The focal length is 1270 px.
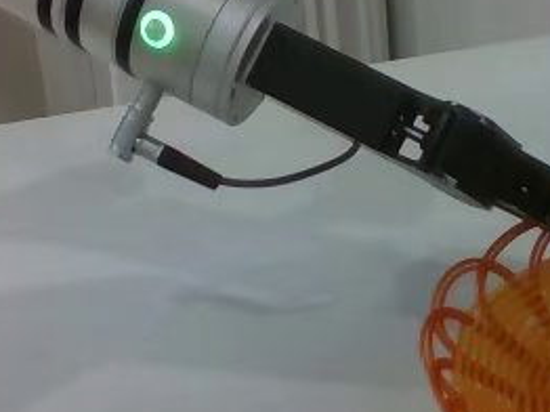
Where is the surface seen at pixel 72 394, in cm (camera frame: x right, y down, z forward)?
(-7.3, 6.7, 45.9)

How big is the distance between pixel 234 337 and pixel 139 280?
0.072 meters

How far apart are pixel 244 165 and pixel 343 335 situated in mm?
197

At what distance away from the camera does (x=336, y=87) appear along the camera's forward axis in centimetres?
40.8

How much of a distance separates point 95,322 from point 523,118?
28.5cm

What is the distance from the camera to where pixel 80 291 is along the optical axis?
53.7 cm

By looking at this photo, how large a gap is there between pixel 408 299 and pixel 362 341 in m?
0.036

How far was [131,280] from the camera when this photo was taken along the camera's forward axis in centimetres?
54.3

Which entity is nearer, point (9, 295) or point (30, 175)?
point (9, 295)

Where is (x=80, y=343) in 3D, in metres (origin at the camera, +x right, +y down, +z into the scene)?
(-0.075, 0.053, 0.495)

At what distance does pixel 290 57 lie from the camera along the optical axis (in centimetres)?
40.8

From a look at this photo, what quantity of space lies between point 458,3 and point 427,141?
1.163 metres

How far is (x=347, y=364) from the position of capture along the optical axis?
1.508ft

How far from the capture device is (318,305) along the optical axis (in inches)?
19.82

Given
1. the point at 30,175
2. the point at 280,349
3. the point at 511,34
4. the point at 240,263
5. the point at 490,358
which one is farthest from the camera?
the point at 511,34

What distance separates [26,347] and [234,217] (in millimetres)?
135

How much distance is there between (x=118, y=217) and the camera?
609mm

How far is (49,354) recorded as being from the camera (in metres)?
0.490

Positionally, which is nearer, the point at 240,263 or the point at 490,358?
the point at 490,358

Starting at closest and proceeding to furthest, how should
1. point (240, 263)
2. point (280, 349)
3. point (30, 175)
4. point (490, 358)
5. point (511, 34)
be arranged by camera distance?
point (490, 358), point (280, 349), point (240, 263), point (30, 175), point (511, 34)

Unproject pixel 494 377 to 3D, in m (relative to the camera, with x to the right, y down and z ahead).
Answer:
(0.070, 0.054, 0.404)

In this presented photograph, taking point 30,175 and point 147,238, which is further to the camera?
point 30,175

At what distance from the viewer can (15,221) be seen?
616 mm
